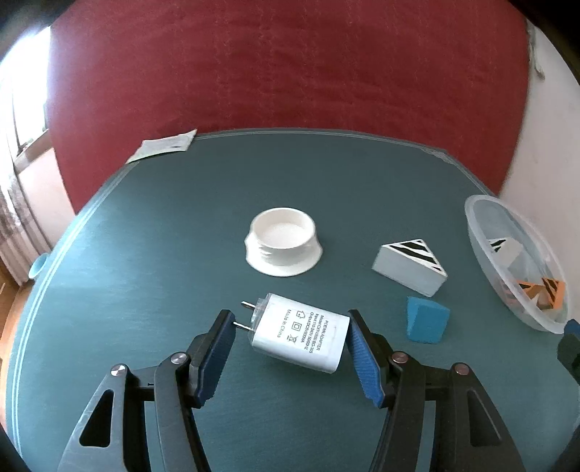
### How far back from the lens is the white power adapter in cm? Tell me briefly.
Roughly 10.0 centimeters from the viewpoint.

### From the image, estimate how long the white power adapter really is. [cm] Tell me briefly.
Best guess, 4.5 centimeters.

